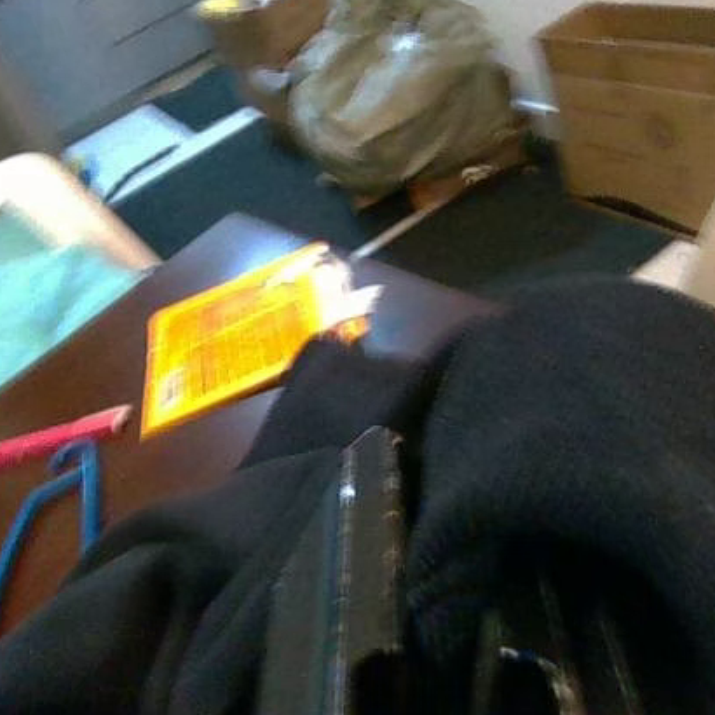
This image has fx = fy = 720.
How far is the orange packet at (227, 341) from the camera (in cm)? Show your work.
Physical span ≈ 15.1 cm
Edge pixels: (146, 378), (353, 286)
Apparent span = √((353 − 146)² + (378 − 286)²) = 227 px
Depth = focal length × physical span ÷ apparent span = 720 × 15.1 ÷ 227 = 47.9 cm
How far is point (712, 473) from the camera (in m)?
0.076
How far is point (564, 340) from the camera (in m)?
0.090
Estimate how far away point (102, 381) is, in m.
0.491
